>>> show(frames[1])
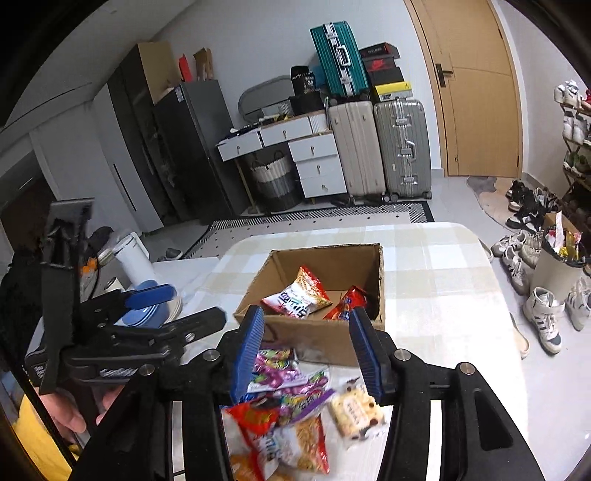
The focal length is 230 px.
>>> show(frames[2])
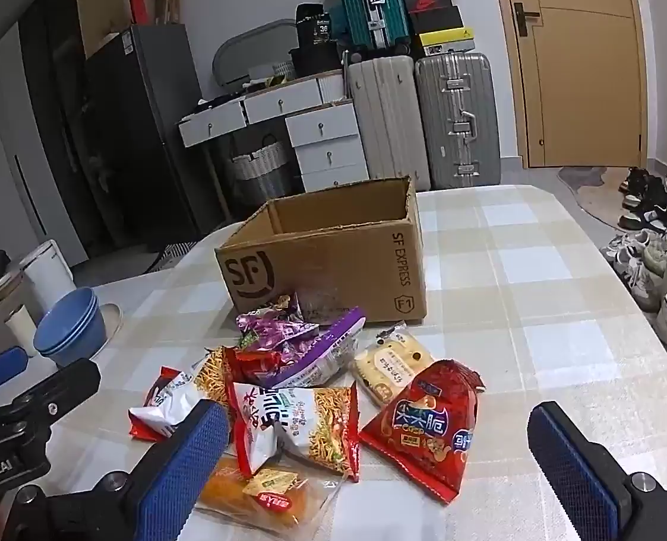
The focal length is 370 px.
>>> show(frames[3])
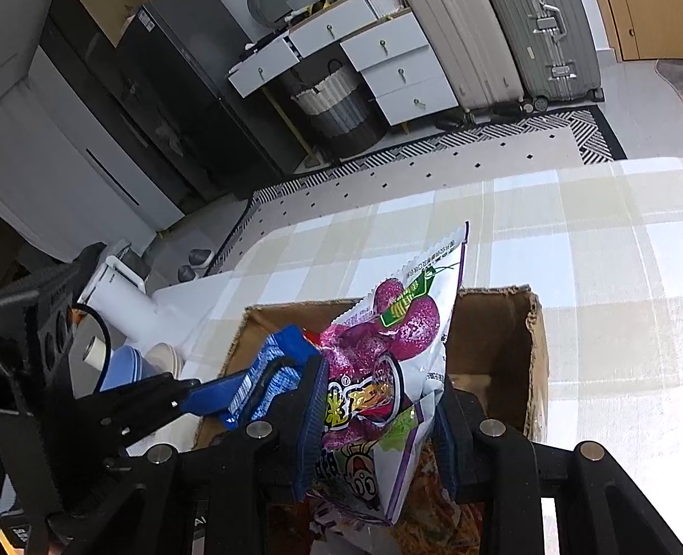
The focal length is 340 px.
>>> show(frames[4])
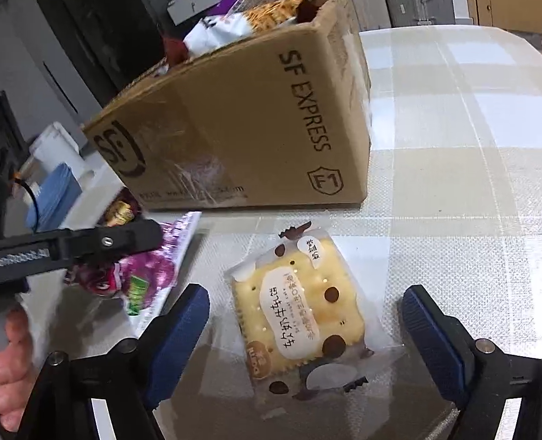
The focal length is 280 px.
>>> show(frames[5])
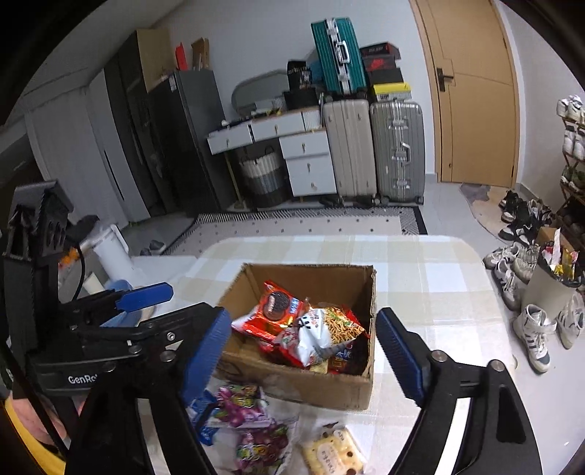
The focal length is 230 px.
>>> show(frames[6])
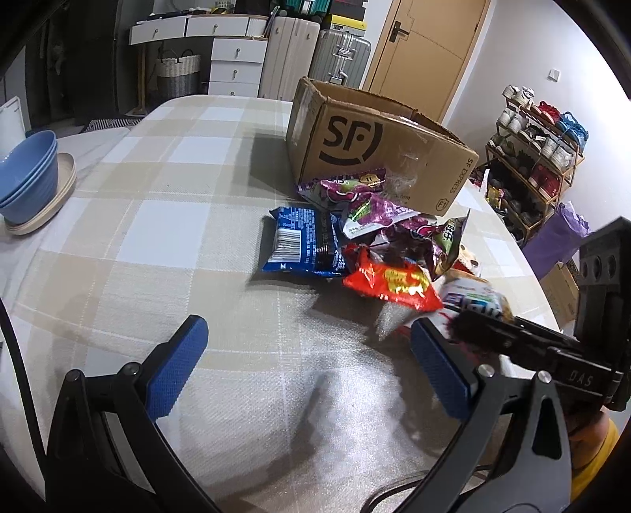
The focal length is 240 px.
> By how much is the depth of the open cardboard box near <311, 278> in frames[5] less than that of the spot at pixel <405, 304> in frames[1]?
0.05 m
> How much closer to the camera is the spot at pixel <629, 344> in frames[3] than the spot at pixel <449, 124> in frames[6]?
2.26 m
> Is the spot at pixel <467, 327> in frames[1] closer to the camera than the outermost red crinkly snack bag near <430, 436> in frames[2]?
no
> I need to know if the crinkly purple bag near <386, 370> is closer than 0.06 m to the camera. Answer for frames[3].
no
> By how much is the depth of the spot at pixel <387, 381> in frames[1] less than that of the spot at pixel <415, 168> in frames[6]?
0.19 m
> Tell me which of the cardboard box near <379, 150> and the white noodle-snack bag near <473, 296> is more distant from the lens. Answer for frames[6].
the cardboard box
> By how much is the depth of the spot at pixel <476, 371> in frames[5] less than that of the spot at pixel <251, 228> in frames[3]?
1.92 m
